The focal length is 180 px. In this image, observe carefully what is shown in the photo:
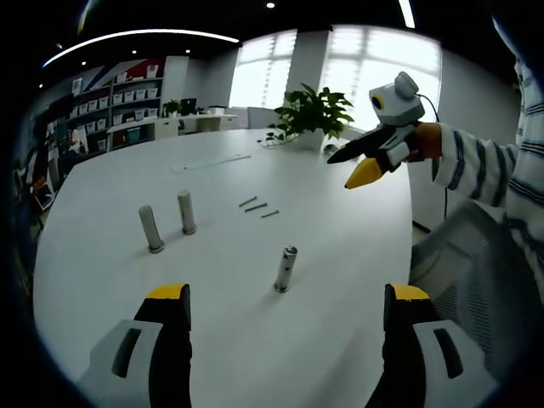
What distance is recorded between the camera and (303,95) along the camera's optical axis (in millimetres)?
781

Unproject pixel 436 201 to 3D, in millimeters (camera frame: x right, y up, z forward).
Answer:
(1998, 94, 1749)

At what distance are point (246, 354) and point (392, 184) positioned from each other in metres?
0.77

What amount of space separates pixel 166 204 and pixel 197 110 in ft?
12.33

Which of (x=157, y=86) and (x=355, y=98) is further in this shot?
(x=157, y=86)

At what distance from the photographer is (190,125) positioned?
3.90 meters

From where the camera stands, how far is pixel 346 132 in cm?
234.6

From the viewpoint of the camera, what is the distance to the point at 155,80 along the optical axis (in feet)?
9.65

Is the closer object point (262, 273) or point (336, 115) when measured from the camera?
point (262, 273)

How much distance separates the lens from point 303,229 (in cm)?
30.7

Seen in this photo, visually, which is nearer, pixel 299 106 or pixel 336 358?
pixel 336 358

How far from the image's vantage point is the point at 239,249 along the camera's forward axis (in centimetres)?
24.3

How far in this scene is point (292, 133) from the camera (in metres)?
0.81

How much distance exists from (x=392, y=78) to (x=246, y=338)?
2831 millimetres

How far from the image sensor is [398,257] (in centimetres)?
27.4

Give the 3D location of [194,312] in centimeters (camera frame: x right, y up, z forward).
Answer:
(-9.4, -10.9, 14.8)

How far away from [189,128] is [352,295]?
502.5 centimetres

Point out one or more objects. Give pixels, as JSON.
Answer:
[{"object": "window", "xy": [374, 64]}]
